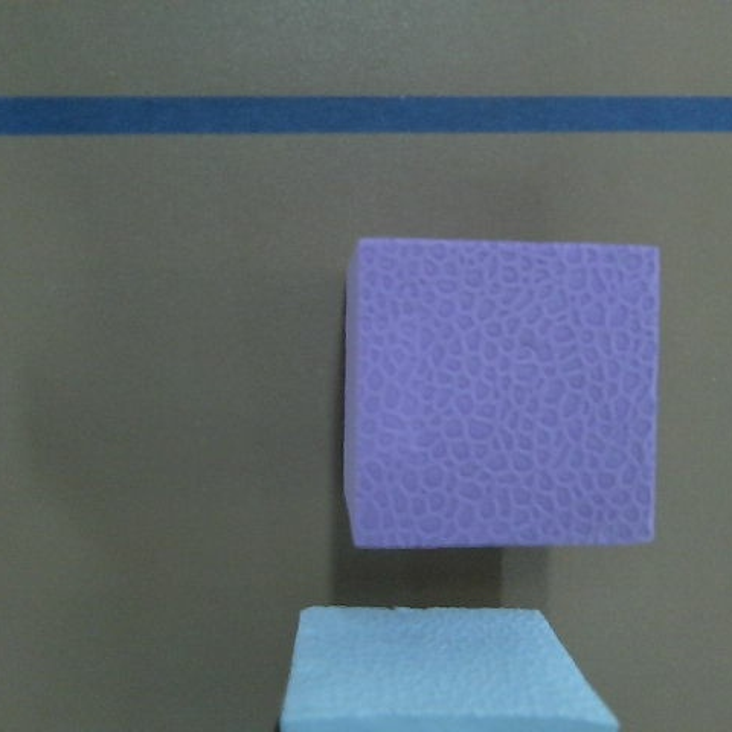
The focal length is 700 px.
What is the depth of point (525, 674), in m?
0.12
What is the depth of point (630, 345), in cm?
14.0
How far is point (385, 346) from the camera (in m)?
0.14
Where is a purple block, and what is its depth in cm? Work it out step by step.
Location: (504, 357)
Endpoints: (499, 545), (503, 243)
Apparent size = sqrt((503 - 499)**2 + (545 - 243)**2) = 302 px
True size ~ 5.9 cm
Distance = focal length * true size / apparent size = 700 * 5.9 / 302 = 13.7 cm
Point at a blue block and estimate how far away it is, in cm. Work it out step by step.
Location: (375, 670)
Endpoints: (292, 669), (577, 669)
Apparent size = 577 - 292 = 285 px
True size ~ 4.8 cm
Distance = focal length * true size / apparent size = 700 * 4.8 / 285 = 11.8 cm
